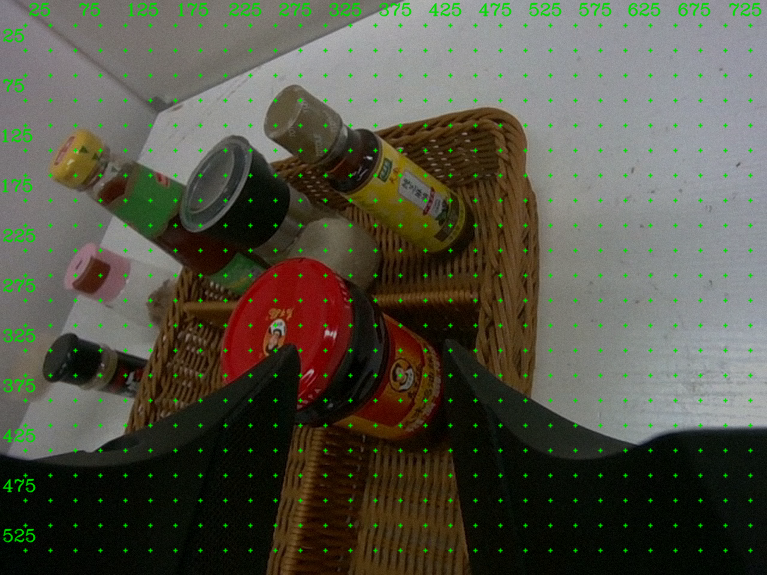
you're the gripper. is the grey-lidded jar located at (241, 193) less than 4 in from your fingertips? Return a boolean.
False
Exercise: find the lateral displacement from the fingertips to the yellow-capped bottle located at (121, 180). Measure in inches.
5.7 in left.
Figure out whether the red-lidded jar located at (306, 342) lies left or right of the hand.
Left.
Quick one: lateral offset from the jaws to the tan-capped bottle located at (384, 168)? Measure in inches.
0.2 in right.
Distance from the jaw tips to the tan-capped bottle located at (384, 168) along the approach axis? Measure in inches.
Roughly 5.0 in.
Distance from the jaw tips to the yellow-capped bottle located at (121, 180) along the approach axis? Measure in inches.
Roughly 5.6 in.
